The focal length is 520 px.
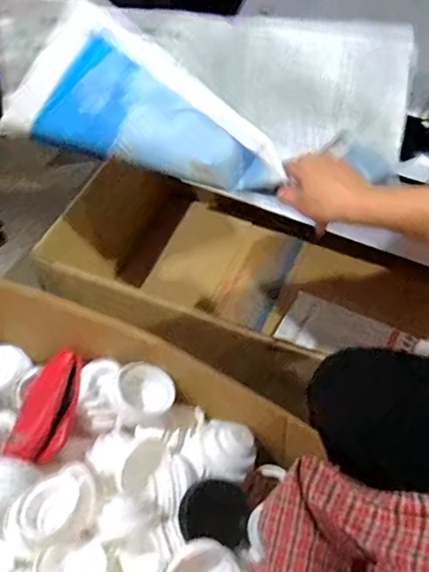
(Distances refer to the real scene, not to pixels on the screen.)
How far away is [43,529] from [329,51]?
0.69 meters

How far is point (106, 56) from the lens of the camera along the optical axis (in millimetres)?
607

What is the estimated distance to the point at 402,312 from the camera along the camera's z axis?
1069 mm

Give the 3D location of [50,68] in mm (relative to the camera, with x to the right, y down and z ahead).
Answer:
(-191, -252, 621)

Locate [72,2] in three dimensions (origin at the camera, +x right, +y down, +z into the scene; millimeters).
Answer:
(-158, -314, 599)

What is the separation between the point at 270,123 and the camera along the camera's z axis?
725 millimetres

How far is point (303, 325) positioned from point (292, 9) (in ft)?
2.09

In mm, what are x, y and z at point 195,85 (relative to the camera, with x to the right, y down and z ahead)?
(-21, -221, 591)

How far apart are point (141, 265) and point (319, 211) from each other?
0.72 metres

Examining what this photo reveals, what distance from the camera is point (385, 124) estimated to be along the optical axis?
2.427 feet

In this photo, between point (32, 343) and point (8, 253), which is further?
point (8, 253)

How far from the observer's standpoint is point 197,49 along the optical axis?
662 millimetres

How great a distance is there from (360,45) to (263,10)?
48.6cm

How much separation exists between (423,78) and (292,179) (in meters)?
0.63

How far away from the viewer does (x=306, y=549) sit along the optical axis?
47.9 centimetres

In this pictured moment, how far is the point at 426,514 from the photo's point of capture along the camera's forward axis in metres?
0.43

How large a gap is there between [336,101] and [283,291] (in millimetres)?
479

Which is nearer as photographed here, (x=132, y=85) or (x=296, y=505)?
(x=296, y=505)

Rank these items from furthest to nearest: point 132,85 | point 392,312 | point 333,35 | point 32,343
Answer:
point 392,312 > point 32,343 > point 333,35 > point 132,85

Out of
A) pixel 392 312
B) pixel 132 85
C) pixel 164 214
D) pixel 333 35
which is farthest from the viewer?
pixel 164 214

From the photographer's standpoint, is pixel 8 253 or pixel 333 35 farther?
pixel 8 253

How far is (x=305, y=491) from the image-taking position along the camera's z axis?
499 mm

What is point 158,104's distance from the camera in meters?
0.61
